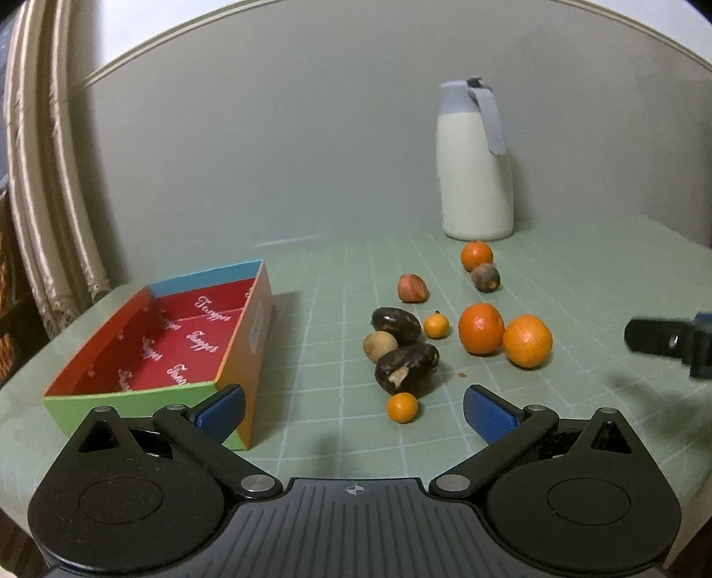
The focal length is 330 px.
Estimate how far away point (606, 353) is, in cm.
21.3
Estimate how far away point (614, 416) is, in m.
0.074
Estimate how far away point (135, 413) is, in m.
0.167
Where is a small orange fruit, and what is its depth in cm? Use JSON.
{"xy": [403, 407], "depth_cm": 19.6}
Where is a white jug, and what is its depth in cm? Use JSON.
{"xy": [475, 174], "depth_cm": 45.3}
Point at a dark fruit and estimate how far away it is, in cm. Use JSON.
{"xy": [407, 367], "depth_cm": 20.8}
